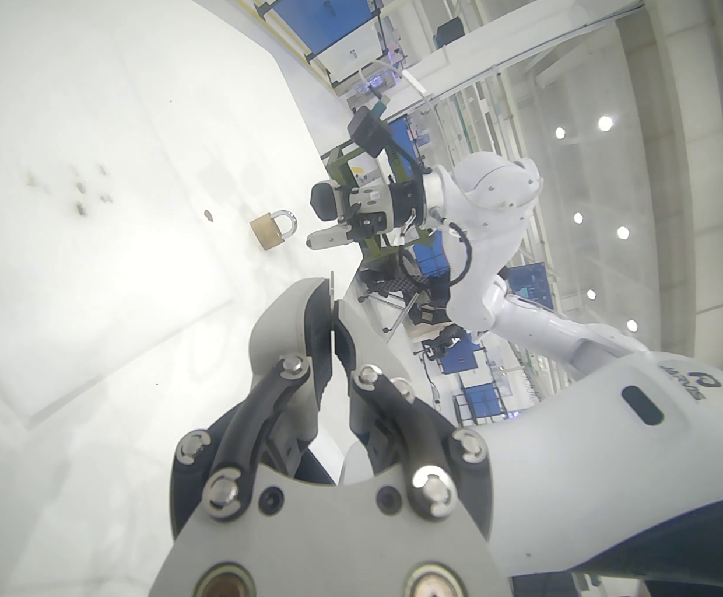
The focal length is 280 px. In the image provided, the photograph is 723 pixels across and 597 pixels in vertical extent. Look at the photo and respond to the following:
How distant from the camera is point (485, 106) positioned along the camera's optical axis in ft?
14.91

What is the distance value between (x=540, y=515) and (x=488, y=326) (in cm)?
27.8

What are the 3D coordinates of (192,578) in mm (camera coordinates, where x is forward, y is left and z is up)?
(43, 30, -50)

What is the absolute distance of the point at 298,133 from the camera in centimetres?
68.2

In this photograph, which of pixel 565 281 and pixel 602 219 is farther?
pixel 565 281

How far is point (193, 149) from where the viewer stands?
12.44 inches

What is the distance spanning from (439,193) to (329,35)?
4.52m

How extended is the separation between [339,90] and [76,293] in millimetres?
5830

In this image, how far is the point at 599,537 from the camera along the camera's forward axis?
30.7 cm

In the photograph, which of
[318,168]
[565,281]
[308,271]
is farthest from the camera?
[565,281]

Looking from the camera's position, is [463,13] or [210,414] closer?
[210,414]

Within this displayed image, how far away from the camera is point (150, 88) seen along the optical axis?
277 mm

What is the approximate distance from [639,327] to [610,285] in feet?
2.47

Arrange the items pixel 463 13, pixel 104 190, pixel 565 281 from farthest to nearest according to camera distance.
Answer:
pixel 565 281
pixel 463 13
pixel 104 190

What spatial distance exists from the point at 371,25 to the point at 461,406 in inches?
228.95

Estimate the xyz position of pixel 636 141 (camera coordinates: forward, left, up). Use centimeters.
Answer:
(347.0, -347.6, 197.7)

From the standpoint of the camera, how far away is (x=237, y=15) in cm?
208.7

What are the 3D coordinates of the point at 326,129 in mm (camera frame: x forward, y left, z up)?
(3578, 454, 2185)

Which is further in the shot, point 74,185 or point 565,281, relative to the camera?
point 565,281

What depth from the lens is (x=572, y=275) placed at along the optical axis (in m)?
5.08

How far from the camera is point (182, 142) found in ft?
1.00

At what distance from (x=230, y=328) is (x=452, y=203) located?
29.6 cm

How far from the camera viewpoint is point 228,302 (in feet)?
0.97
